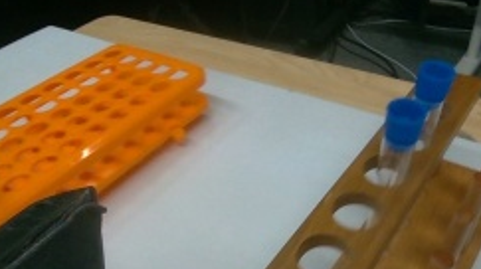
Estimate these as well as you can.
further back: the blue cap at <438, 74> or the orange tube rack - The orange tube rack
